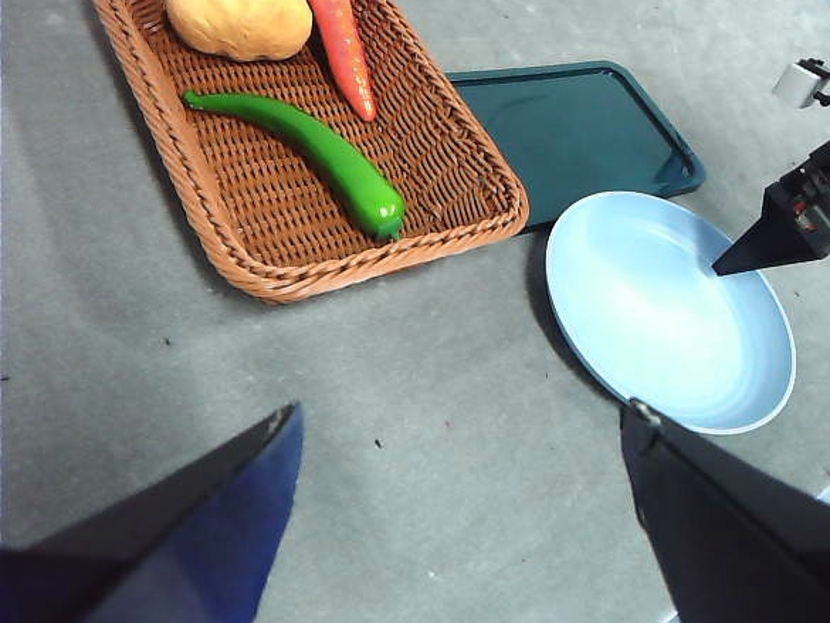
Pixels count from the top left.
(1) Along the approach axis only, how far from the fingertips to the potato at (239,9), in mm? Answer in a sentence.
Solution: Ignoring sideways offset, the potato at (239,9) is ahead of the fingertips along the approach axis by 332 mm.
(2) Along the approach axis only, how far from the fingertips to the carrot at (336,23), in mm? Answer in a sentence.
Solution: Ignoring sideways offset, the carrot at (336,23) is ahead of the fingertips along the approach axis by 366 mm.
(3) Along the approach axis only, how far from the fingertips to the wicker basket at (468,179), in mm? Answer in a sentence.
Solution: Ignoring sideways offset, the wicker basket at (468,179) is ahead of the fingertips along the approach axis by 303 mm.
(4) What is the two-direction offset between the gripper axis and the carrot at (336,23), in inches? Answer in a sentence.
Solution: In the gripper's frame, pointing the fingers straight at the carrot at (336,23) calls for a shift of 3.5 in to the left and 3.5 in up.
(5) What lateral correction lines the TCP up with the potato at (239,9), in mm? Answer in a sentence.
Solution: To be in line with the potato at (239,9), the fingertips should slide 143 mm to the left.
